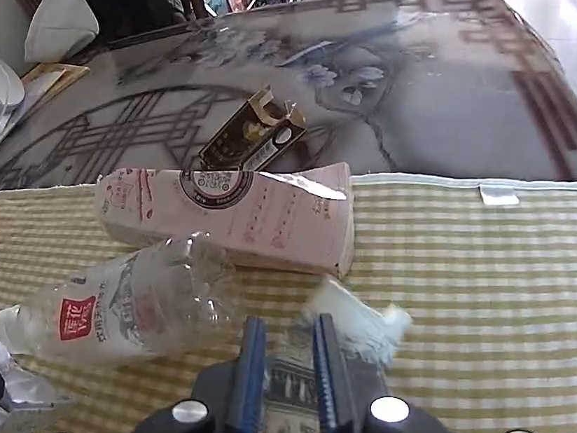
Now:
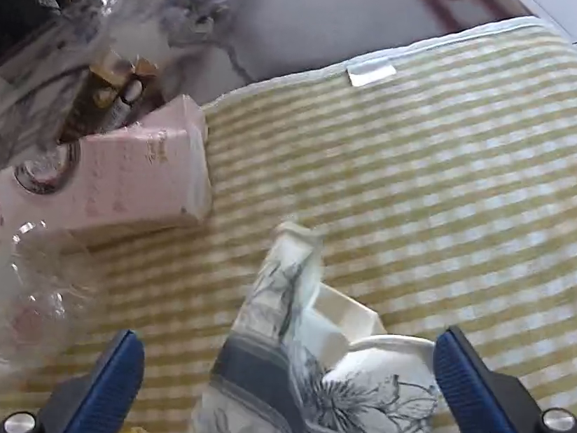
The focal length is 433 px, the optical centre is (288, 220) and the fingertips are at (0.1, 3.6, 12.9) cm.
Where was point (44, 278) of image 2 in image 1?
[206, 284]
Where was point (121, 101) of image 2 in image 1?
[271, 142]
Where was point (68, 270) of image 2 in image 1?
[218, 282]
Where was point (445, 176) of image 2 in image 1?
[540, 297]
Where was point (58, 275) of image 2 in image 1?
[210, 284]
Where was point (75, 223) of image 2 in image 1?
[230, 242]
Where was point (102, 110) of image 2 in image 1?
[247, 141]
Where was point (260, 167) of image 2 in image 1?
[398, 247]
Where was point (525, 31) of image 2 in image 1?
out of view
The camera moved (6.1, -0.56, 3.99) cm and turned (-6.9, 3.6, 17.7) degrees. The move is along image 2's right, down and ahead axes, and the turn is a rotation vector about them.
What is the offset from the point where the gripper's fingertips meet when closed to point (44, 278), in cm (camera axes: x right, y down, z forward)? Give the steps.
Match in image 1: (206, 284)
Lens distortion: too large to triangulate
Estimated depth ≈ 16.4 cm
Right of the camera ≈ -10.6 cm
Down from the camera ≈ 2.5 cm
From the fingertips = (right, down, depth) - fingertips = (-10.6, 2.5, 16.4) - (0.1, 3.6, 12.9) = (-10.7, -1.1, 3.5) cm
If I closed now, would that point be between the fingertips? no
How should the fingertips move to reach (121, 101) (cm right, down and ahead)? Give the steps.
Match in image 1: (271, 142)
Lens distortion: too large to triangulate
Estimated depth ≈ 28.8 cm
Right of the camera ≈ -12.1 cm
Down from the camera ≈ -8.6 cm
From the fingertips = (right, down, depth) - fingertips = (-12.1, -8.6, 28.8) - (0.1, 3.6, 12.9) = (-12.2, -12.2, 15.9) cm
If I closed now, would that point be between the fingertips? no
